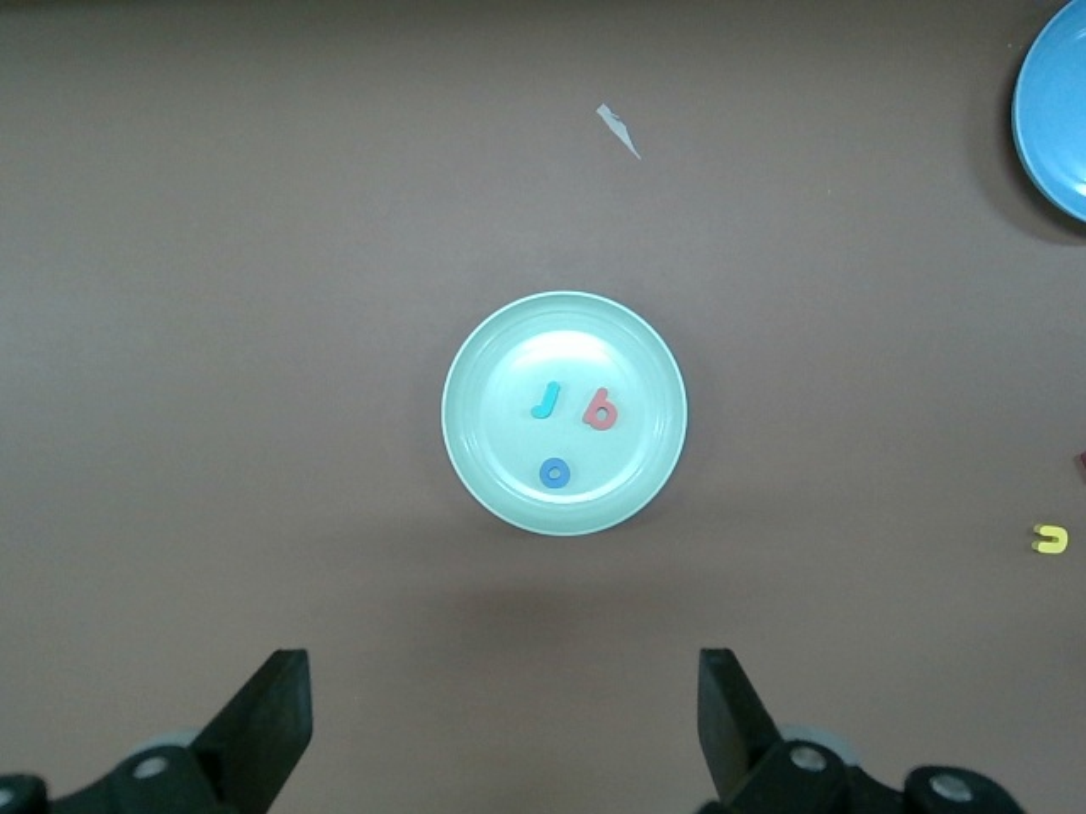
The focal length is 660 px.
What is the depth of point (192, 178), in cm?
54.6
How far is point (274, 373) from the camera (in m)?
0.555
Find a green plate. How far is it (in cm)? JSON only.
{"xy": [637, 467], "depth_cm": 54.9}
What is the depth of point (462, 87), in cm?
54.1
